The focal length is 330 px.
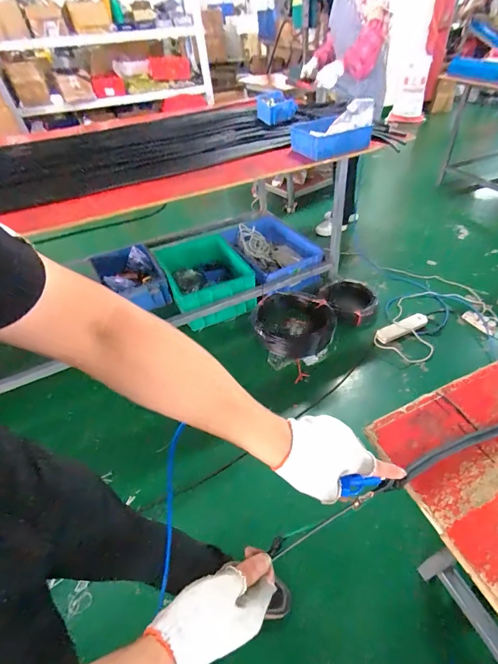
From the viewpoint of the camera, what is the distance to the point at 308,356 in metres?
1.60

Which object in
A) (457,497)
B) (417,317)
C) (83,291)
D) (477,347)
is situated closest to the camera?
(83,291)

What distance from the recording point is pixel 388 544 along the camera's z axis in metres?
0.91

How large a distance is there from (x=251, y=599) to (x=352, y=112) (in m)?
1.57

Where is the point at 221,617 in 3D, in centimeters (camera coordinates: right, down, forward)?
(-2.8, 28.6, 30.3)

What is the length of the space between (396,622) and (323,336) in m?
1.17

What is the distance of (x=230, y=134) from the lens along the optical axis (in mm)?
1683

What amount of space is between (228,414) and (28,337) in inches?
7.93

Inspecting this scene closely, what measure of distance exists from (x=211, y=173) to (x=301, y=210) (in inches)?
58.85

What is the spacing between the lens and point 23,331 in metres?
0.33

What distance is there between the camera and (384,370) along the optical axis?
1.51m

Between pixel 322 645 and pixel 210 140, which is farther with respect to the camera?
pixel 210 140

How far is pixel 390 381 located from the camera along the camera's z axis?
1472 millimetres

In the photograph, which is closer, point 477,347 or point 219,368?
point 219,368

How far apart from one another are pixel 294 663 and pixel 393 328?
1386 millimetres

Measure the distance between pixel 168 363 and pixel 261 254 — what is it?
189.7 cm

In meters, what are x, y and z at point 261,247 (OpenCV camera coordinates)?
(0.091, -0.516, 2.231)

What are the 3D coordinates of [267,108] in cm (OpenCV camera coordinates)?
(9.5, -98.1, 164.9)

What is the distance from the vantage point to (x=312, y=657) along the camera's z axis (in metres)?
0.82

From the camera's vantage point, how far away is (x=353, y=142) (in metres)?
1.40

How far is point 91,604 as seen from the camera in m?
0.95

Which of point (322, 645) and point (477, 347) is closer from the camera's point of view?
point (322, 645)

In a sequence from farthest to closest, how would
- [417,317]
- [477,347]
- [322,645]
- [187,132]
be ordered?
[187,132]
[417,317]
[477,347]
[322,645]
